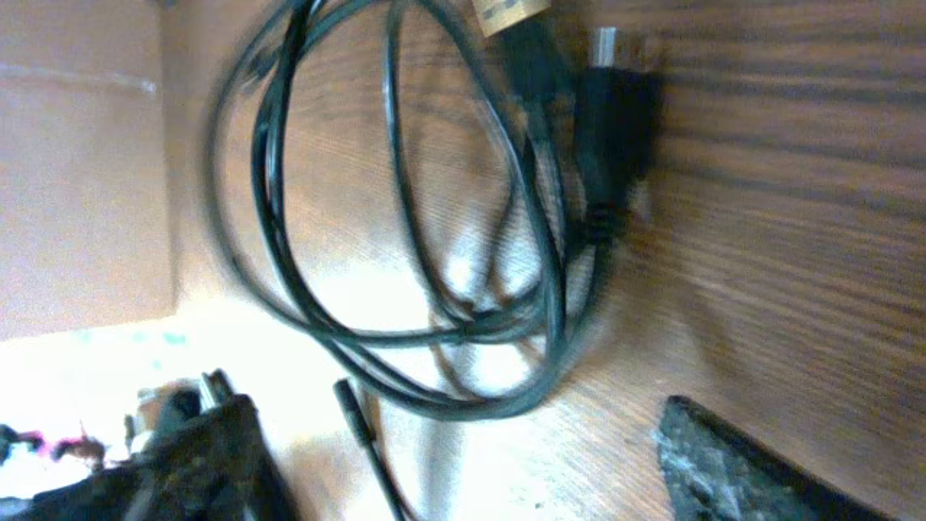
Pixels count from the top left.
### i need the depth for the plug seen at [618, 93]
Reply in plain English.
Measured from the camera, the plug seen at [618, 93] is 4.5 in away.

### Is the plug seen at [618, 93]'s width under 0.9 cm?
No.

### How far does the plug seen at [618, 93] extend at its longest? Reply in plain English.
The real-world length of the plug seen at [618, 93] comes to approximately 2.2 in.

